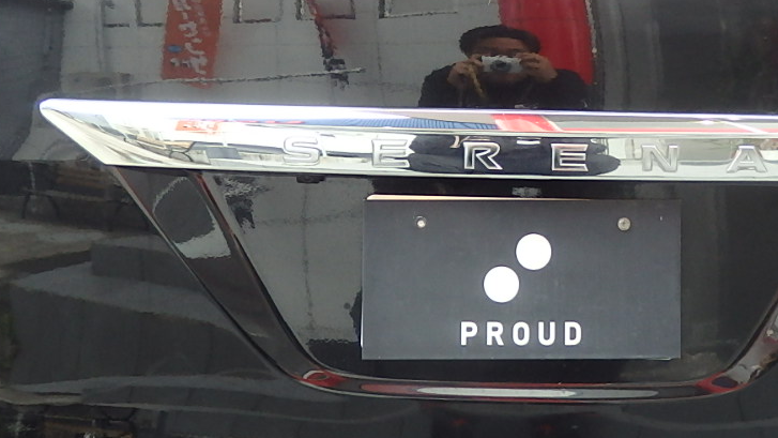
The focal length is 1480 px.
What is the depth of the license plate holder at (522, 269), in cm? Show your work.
Edges: (361, 276), (680, 276)
Real size ≈ 33.1 cm
Size in the image = 680 - 361 = 319 px
Depth = focal length · real size / size in the image = 1480 · 33.1 / 319 = 153.6 cm
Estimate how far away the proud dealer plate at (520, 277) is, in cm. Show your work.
Edges: (361, 277), (680, 277)
Real size ≈ 33.1 cm
Size in the image = 680 - 361 = 319 px
Depth = focal length · real size / size in the image = 1480 · 33.1 / 319 = 153.6 cm
